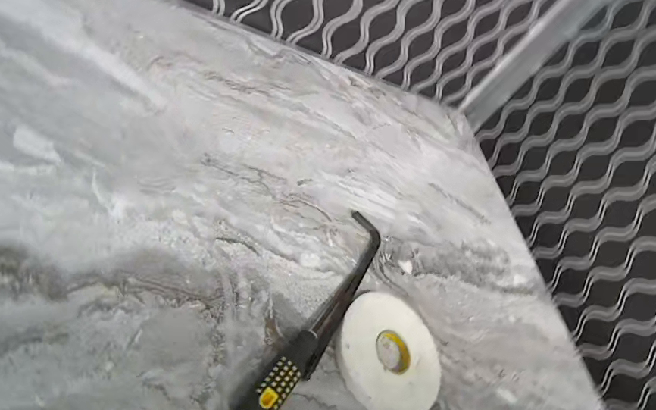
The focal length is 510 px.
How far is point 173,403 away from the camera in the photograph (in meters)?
0.365

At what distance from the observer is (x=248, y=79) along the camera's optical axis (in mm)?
609

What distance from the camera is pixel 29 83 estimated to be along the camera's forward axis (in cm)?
45.0

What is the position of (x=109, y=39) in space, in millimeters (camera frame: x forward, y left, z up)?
(524, 196, 144)

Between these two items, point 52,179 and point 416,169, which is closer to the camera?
point 52,179

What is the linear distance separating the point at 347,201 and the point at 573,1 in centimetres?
52.5

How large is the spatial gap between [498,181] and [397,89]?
0.842 feet

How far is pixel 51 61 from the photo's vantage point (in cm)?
47.3

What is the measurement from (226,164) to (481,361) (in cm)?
33.8

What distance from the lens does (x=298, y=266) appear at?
48.9 cm

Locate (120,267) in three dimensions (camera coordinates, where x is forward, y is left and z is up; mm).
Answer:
(401, 144, -42)

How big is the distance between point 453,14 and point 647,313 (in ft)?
1.655

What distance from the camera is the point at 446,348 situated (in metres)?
0.536

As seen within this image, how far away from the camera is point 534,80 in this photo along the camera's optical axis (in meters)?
0.854

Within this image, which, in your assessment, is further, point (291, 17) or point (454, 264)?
point (291, 17)

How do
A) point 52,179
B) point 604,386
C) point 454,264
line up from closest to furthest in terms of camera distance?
1. point 52,179
2. point 454,264
3. point 604,386

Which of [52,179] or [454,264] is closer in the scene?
[52,179]

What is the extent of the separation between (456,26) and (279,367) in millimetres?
598

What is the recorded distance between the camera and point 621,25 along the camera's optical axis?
72.5 cm

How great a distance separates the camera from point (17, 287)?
14.14 inches

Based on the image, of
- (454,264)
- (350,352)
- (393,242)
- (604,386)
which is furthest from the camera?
(604,386)

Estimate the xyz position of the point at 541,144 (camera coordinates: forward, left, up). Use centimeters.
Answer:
(82.8, -37.3, 9.9)

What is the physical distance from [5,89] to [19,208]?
0.328ft
